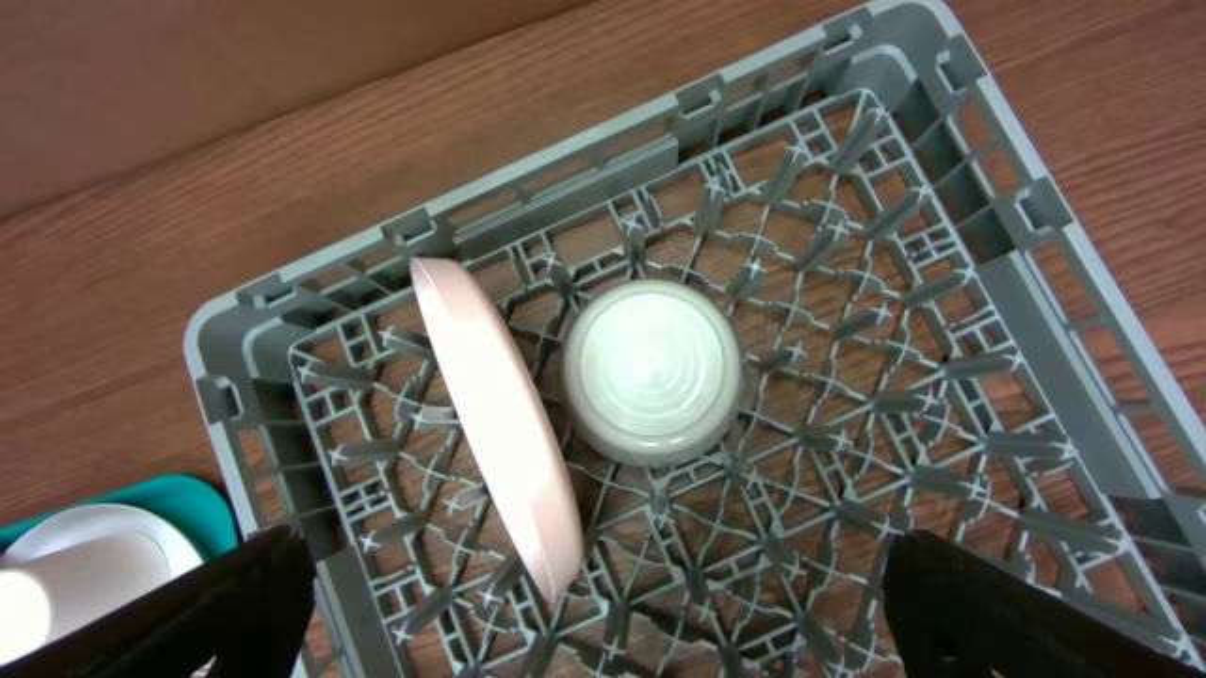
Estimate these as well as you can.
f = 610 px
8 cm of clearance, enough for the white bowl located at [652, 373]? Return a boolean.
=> False
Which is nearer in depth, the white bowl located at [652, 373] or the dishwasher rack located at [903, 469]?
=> The white bowl.
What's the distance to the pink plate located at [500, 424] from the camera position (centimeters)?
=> 23.7 cm.
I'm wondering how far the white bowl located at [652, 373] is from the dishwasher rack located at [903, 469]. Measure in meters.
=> 0.192 m.
